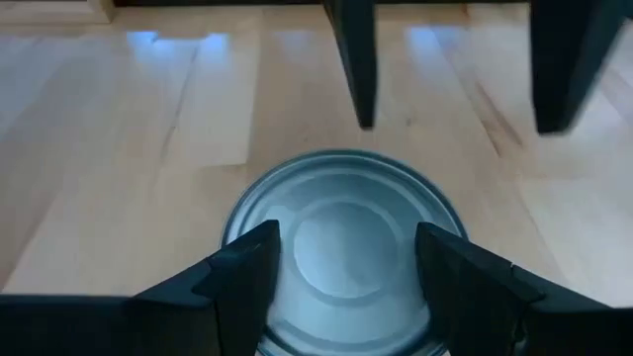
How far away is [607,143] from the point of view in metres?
0.165

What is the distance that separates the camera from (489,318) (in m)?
0.068

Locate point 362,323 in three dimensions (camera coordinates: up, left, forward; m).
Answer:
(-0.041, -0.012, 0.092)

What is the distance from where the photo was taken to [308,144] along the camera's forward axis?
166 millimetres

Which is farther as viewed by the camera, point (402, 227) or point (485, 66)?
point (485, 66)

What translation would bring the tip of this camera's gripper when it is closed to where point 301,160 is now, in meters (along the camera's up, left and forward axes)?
(0.027, 0.017, 0.012)

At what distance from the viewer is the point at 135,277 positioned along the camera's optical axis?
0.410 ft

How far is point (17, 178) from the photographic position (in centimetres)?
15.5

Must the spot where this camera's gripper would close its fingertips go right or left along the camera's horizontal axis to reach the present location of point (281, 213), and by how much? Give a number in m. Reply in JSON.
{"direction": "left", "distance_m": 0.023}

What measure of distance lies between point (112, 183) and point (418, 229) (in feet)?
0.464

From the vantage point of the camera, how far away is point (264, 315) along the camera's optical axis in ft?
0.272

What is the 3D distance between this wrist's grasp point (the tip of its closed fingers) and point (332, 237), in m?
0.006

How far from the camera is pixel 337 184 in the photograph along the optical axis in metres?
0.118

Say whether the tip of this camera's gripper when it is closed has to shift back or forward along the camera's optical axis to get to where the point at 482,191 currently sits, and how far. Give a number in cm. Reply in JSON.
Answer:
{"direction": "forward", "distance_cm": 3.8}

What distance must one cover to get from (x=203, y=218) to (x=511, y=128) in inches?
6.49

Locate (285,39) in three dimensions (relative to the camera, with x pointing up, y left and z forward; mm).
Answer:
(102, 24, 227)

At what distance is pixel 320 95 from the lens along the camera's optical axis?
190mm

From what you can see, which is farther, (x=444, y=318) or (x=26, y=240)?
(x=26, y=240)

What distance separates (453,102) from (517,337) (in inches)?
5.98

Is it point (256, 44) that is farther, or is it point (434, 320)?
point (256, 44)

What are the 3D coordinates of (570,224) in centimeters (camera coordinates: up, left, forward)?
(-1.9, -10.8, 13.7)

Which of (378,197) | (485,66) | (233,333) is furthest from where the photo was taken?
(485,66)

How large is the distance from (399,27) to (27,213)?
25.0 cm

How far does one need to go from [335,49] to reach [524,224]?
0.156 m

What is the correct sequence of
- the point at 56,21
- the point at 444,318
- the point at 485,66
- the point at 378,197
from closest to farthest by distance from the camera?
the point at 444,318, the point at 378,197, the point at 485,66, the point at 56,21

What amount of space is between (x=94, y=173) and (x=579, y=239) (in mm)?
223

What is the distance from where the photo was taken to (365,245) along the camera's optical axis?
10.5cm
